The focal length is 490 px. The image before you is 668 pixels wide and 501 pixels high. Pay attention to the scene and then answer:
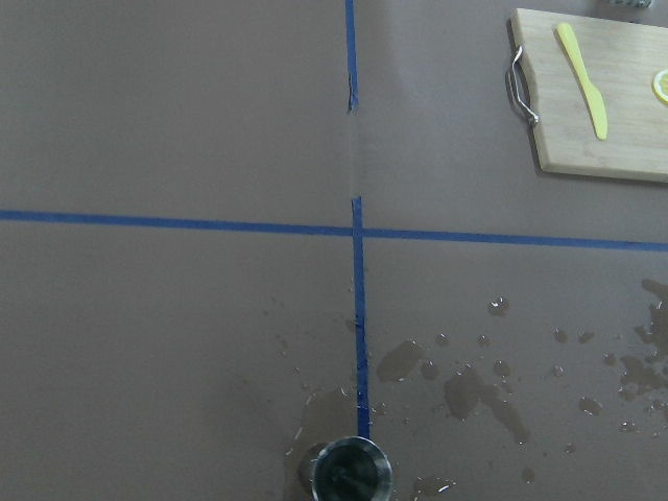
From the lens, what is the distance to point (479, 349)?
45.2cm

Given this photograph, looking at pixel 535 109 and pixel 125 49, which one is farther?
pixel 535 109

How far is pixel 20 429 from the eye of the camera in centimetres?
37.0

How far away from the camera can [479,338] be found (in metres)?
0.456

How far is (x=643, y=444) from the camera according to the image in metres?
0.440

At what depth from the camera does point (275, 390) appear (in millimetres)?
410

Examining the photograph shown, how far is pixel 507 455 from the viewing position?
1.371 feet

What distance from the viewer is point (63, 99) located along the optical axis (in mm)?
484

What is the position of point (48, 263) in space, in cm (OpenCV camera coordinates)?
(-24.9, 0.9, 42.1)

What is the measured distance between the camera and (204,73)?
523 mm

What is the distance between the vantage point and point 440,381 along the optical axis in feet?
1.424

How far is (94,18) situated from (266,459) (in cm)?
49.1

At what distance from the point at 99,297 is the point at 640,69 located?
2.207 ft

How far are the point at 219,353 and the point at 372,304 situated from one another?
0.470 ft

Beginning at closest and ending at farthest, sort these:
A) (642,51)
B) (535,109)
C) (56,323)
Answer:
(56,323) → (535,109) → (642,51)

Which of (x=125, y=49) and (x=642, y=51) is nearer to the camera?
(x=125, y=49)

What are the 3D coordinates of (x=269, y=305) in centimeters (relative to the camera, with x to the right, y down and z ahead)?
(-5.8, 4.7, 43.7)

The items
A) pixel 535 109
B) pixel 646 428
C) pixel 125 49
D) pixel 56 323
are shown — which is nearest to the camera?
pixel 56 323

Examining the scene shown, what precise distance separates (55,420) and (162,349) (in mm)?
93

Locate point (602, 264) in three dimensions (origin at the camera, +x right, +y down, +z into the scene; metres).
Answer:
(0.281, 0.012, 0.508)

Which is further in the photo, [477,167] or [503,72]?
[503,72]

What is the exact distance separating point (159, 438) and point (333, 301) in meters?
0.183

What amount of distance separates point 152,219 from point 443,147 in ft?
1.022
